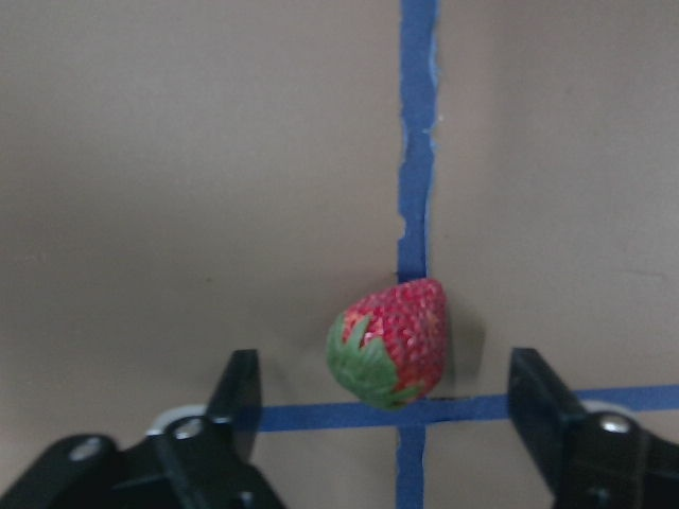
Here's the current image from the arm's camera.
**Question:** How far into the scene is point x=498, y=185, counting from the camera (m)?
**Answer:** I'd say 0.138 meters.

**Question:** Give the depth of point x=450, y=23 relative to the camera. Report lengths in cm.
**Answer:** 12.5 centimeters or so.

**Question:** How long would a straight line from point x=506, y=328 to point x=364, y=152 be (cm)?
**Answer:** The distance is about 7.0 centimeters.

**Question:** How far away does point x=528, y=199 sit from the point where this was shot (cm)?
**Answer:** That's 14.0 centimeters.

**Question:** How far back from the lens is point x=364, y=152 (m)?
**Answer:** The camera is 0.134 meters from point x=364, y=152.

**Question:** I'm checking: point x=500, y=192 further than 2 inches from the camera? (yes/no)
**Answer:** Yes

